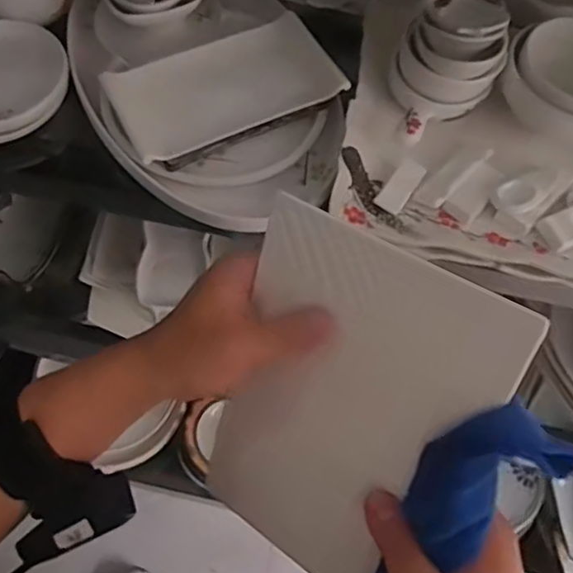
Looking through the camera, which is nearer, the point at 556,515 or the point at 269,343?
the point at 269,343

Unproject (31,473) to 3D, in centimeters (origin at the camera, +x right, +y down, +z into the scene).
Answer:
(-15.3, 11.1, 38.5)

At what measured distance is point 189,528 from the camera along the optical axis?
4.773ft

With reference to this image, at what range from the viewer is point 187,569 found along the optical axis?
1.445m

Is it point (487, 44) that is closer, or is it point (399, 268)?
point (399, 268)

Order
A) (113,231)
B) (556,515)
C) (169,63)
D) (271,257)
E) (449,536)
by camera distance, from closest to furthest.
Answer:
(449,536), (271,257), (169,63), (113,231), (556,515)

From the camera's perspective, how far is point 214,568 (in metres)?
1.454

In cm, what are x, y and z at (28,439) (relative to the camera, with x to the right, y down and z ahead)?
(-15.5, 9.1, 38.2)

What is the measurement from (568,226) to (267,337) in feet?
1.408

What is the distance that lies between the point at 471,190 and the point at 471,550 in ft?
1.355

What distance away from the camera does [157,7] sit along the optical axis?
2.285 feet

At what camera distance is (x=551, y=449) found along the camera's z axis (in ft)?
1.084

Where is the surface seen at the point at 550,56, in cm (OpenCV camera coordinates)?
(28.1, -24.6, 68.1)

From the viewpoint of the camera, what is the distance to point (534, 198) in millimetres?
656

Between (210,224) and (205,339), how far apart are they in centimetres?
34.5

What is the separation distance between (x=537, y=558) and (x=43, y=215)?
1.142 meters

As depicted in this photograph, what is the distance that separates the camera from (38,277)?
961 mm

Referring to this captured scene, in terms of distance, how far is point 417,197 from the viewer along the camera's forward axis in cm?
67.5

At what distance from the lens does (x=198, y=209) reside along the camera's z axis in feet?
2.238

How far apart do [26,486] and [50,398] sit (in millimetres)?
55

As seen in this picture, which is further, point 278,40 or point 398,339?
point 278,40

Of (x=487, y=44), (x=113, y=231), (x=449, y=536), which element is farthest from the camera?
(x=113, y=231)
